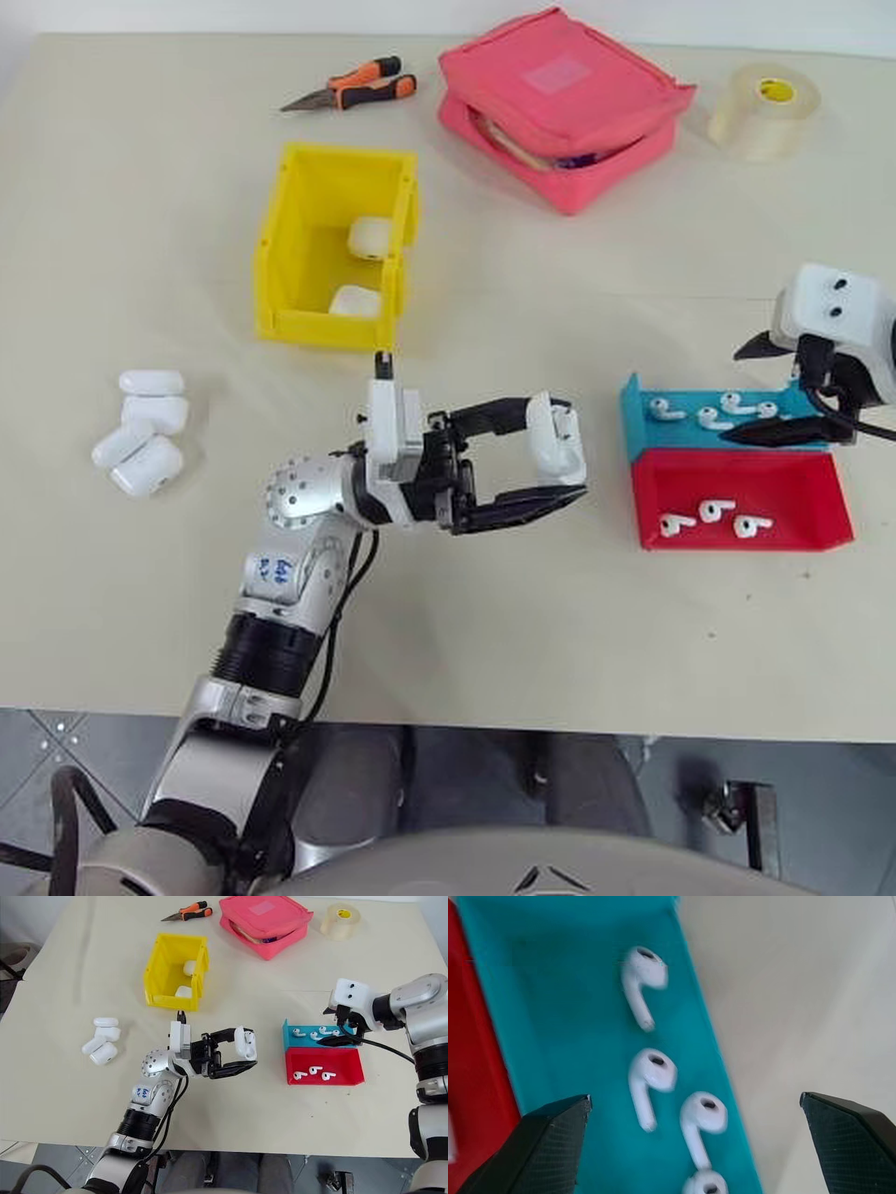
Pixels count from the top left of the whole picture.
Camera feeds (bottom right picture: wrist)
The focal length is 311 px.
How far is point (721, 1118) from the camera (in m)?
0.14
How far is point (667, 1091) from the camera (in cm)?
15.8
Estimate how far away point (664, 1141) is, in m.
0.16
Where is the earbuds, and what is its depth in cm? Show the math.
Position in the image: (652, 1074)
Edge pixels: (636, 1110), (664, 1054)
Apparent size = √((664 - 636)² + (1110 - 1054)²) = 63 px
True size ≈ 3.0 cm
Depth = focal length × true size / apparent size = 311 × 3.0 / 63 = 14.8 cm
